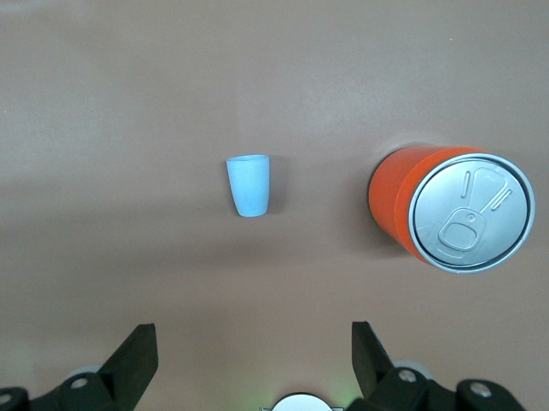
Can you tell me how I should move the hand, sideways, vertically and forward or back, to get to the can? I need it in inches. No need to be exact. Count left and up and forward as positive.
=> [-10, +1, +11]
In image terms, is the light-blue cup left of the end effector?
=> yep
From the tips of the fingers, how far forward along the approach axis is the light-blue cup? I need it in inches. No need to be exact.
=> 16
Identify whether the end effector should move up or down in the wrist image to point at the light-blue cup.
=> up
